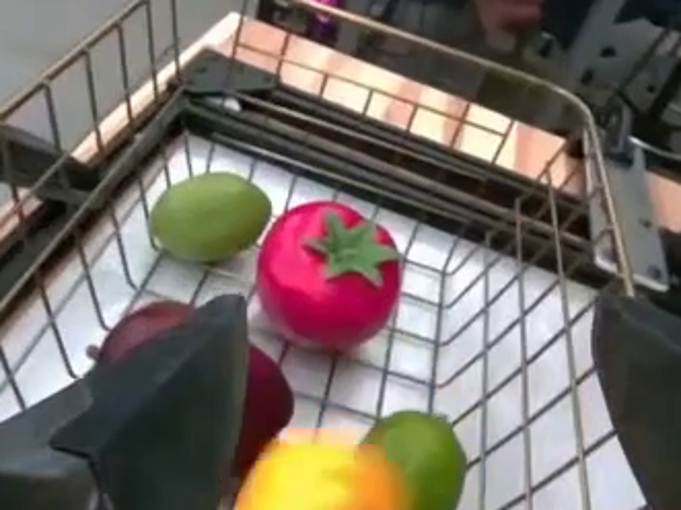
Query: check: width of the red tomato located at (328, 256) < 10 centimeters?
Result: Yes
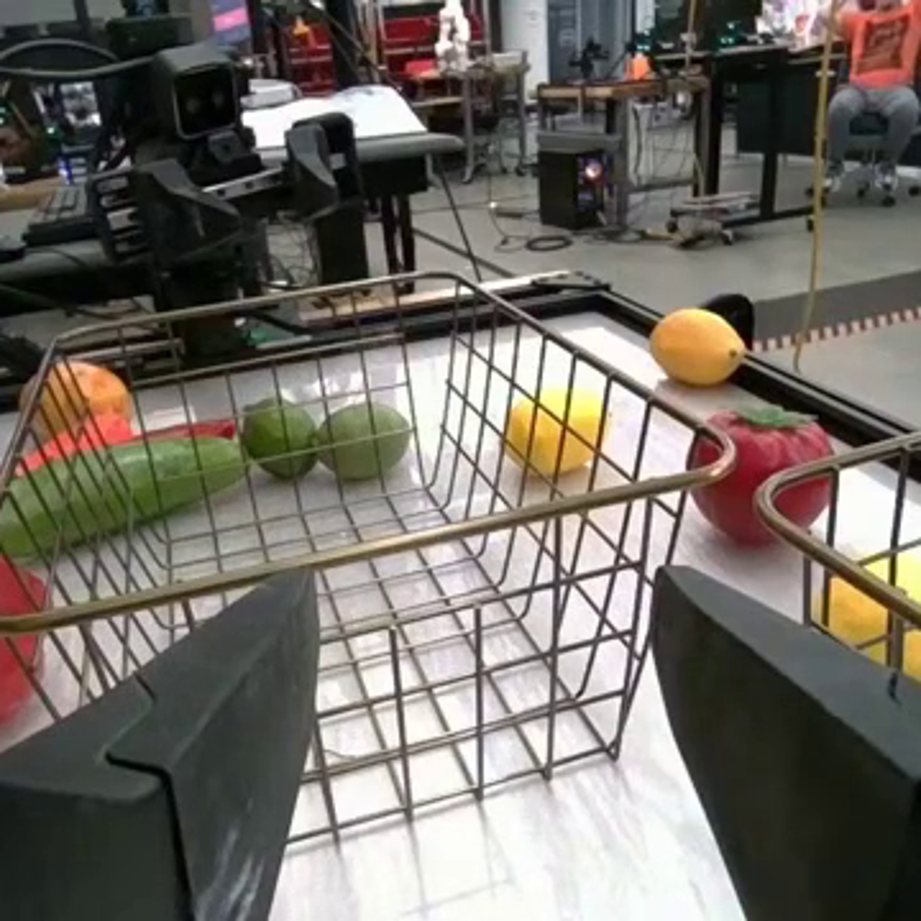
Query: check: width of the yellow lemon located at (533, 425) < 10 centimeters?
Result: Yes
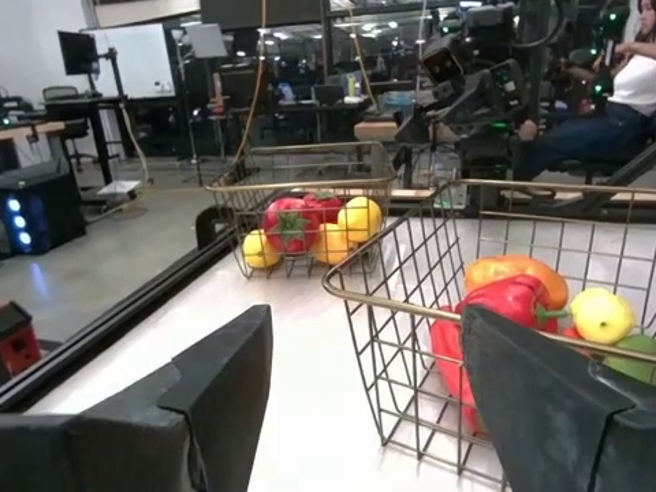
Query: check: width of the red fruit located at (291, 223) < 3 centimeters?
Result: No
